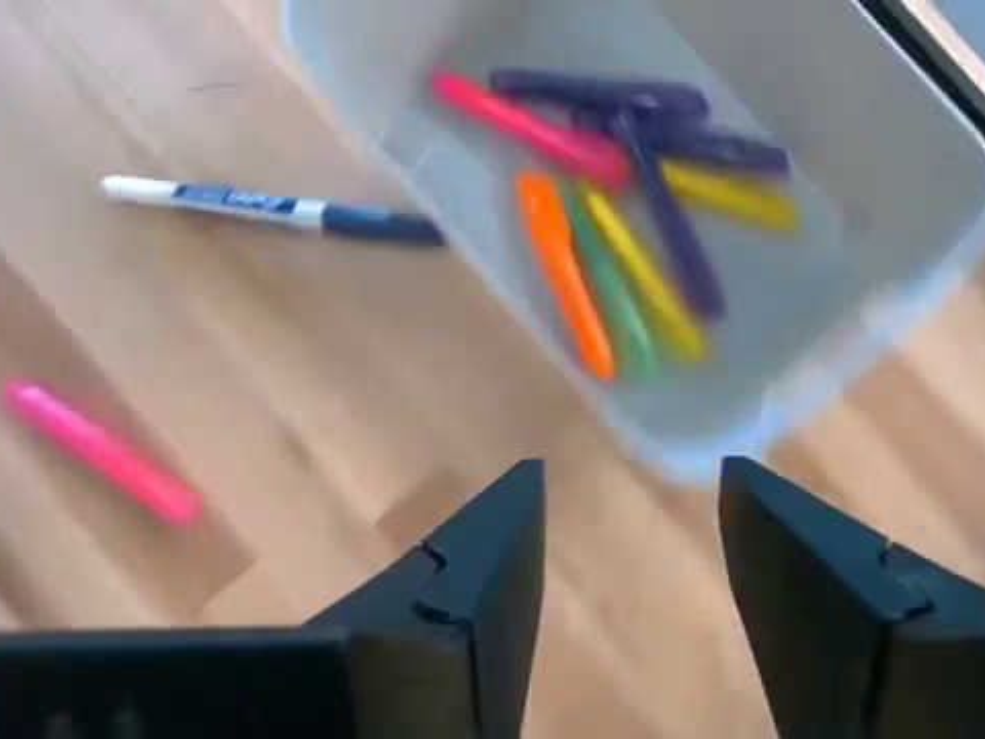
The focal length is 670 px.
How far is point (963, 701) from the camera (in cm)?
4.9
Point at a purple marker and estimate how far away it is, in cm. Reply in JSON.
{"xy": [690, 265], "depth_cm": 25.8}
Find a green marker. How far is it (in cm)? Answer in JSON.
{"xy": [620, 315], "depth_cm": 26.0}
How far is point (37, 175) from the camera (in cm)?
26.6
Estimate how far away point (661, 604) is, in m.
0.263
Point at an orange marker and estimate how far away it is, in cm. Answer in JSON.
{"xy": [538, 198], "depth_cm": 25.9}
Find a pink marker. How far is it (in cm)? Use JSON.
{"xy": [150, 485], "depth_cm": 25.6}
